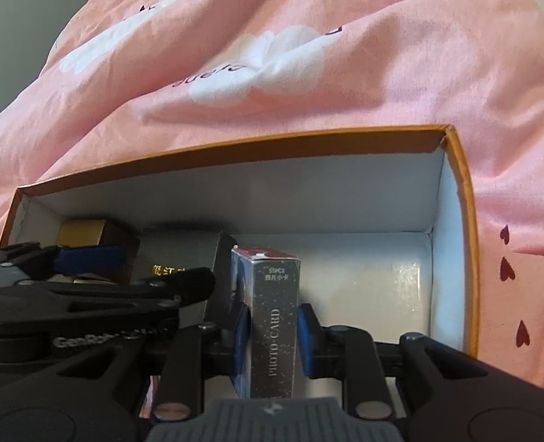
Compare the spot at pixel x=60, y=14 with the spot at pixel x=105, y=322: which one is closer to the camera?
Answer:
spot at pixel x=105, y=322
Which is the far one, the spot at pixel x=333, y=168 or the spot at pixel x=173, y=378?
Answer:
spot at pixel x=333, y=168
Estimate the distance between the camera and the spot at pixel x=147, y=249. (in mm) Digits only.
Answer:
249
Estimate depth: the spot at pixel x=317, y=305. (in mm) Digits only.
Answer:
221
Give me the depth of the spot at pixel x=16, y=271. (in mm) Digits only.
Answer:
142
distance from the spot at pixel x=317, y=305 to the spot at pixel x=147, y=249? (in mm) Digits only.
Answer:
133
